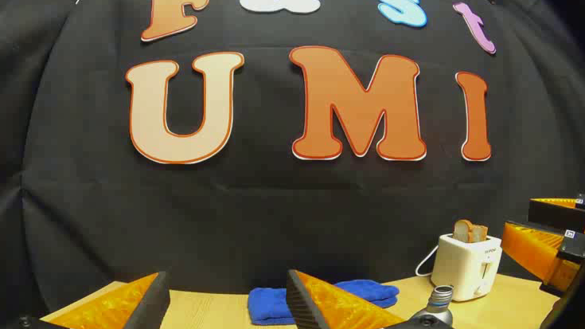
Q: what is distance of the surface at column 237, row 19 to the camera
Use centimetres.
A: 60.6 cm
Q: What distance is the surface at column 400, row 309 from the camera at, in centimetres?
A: 46.6 cm
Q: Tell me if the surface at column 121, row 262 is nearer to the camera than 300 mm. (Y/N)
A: N
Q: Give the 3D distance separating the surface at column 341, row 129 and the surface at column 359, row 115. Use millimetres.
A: 60 mm
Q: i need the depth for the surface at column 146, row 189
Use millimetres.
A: 549 mm
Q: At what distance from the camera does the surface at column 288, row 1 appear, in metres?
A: 0.626 m
